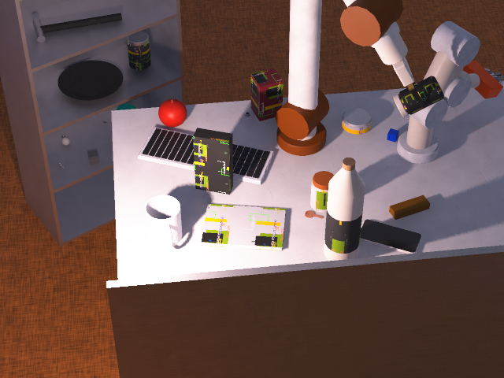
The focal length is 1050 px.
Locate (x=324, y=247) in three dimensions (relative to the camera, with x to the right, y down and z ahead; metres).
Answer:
(0.185, 0.149, 2.659)

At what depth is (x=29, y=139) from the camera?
3723mm

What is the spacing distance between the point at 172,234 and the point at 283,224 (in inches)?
11.54

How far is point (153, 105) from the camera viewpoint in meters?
4.133

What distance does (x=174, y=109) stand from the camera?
2.980 metres

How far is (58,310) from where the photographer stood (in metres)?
3.751

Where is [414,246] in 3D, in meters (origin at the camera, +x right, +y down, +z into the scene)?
(0.416, 0.146, 2.684)

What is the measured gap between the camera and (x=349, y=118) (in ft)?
9.863

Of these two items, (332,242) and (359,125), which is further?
(359,125)

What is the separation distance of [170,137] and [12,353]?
3.699ft

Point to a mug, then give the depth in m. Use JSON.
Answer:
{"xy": [163, 221], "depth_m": 2.620}

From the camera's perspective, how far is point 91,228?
4025 millimetres

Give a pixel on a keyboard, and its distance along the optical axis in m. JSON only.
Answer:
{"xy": [182, 154], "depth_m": 2.921}

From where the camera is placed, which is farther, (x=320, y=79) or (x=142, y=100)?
(x=320, y=79)

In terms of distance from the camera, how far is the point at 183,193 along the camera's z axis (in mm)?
2834

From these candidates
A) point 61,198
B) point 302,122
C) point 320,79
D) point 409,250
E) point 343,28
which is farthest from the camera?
point 320,79

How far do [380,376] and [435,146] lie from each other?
68.4 cm

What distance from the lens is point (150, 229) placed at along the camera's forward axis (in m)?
2.657

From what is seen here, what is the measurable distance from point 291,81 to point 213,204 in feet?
1.280
